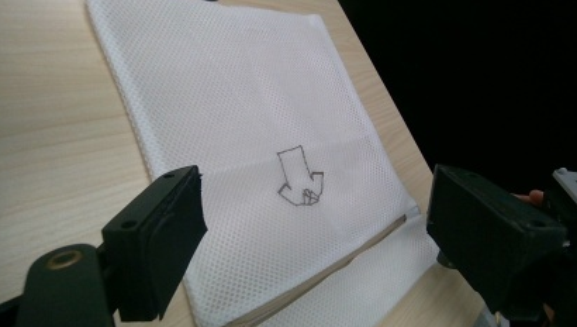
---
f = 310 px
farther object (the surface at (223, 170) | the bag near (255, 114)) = the bag near (255, 114)
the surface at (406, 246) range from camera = 374 mm
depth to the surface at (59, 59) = 230 mm
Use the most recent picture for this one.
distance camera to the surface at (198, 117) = 273 mm
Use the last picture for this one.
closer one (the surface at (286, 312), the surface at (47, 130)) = the surface at (47, 130)
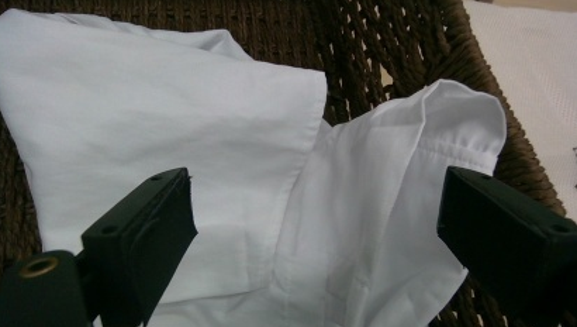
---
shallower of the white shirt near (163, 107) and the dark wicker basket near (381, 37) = the white shirt
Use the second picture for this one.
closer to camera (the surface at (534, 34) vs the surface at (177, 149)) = the surface at (177, 149)
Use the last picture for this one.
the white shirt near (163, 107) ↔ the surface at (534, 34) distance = 422 mm
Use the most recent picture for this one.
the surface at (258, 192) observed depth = 165 mm
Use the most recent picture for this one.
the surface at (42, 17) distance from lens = 143 mm
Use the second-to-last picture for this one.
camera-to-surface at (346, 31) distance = 477 mm
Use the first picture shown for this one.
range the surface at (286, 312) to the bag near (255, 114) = 186 mm
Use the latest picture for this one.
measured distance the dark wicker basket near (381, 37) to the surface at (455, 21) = 52 mm
